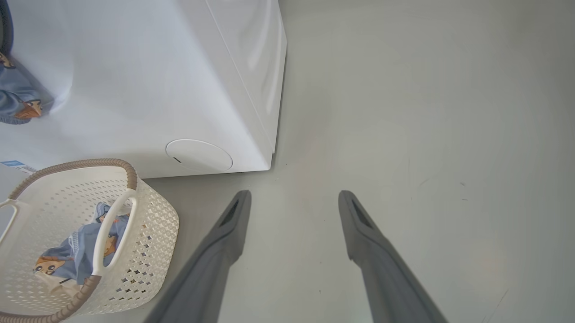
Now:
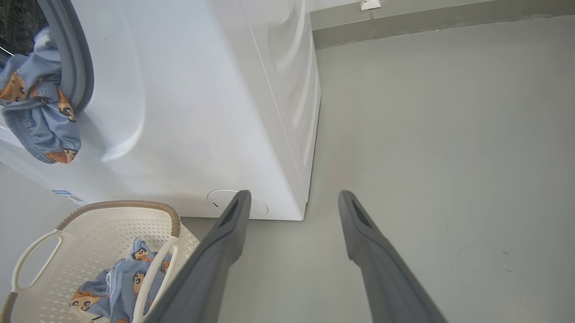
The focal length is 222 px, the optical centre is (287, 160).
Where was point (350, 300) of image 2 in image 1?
[317, 238]
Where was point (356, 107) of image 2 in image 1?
[324, 56]
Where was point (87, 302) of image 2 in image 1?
[51, 266]
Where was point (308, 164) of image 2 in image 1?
[274, 114]
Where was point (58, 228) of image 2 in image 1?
[11, 197]
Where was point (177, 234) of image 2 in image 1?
[133, 186]
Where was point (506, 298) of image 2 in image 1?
[461, 223]
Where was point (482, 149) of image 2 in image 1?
[444, 90]
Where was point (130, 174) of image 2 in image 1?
[77, 131]
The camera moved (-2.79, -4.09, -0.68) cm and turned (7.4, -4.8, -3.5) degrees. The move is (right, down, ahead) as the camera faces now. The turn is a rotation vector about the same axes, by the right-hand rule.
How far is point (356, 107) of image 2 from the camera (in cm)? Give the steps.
Match in image 1: (324, 56)
Lens distortion: small
Corrected for the turn = (324, 56) rotated by (-7.4, 4.8, 3.5) degrees = (346, 90)
Shift in y = 90 − 107 = -17 px
Pixels from centre = 90 − 160 = -70 px
Depth = (focal length × move down − pixels from centre × move ahead) / shift = (222 × (-4.09) − (-70) × (-0.68)) / (-17) = (-907.98 − 47.6) / (-17) = -955.58 / (-17) = 56.2 cm
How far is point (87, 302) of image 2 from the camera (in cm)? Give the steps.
Match in image 1: (51, 266)
Lens distortion: too large to triangulate
Estimated depth ≈ 32.2 cm
